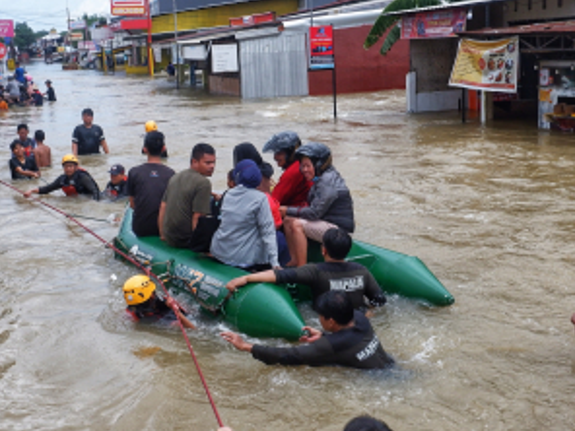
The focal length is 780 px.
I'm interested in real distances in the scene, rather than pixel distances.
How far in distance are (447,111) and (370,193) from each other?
1309 cm

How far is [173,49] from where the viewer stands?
40.8 metres

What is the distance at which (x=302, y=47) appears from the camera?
31.5m

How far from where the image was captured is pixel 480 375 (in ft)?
17.5

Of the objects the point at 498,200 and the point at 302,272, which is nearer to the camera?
the point at 302,272

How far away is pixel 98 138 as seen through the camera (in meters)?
15.8

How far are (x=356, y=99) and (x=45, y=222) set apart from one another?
2003 cm

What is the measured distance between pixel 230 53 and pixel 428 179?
844 inches

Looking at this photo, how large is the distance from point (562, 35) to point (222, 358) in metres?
14.1

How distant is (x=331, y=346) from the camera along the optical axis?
16.4 feet

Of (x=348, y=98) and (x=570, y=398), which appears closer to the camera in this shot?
(x=570, y=398)

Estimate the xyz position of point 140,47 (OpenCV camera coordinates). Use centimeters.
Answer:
(-1148, -1316, 6079)

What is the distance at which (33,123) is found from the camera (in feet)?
86.9

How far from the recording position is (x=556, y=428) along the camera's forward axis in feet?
15.0

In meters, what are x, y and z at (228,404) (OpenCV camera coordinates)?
(-0.38, 1.22, 5.03)

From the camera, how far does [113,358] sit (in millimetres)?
5910

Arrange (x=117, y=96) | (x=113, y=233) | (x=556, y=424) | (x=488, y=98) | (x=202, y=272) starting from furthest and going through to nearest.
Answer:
1. (x=117, y=96)
2. (x=488, y=98)
3. (x=113, y=233)
4. (x=202, y=272)
5. (x=556, y=424)

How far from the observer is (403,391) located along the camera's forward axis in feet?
16.8

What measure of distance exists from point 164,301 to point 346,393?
82.7 inches

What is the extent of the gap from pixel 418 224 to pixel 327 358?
17.3 feet

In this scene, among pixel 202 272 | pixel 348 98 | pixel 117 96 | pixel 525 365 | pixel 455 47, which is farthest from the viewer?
pixel 117 96

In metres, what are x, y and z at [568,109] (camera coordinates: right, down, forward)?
(6.59, -2.49, 18.34)

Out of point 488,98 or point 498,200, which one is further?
point 488,98
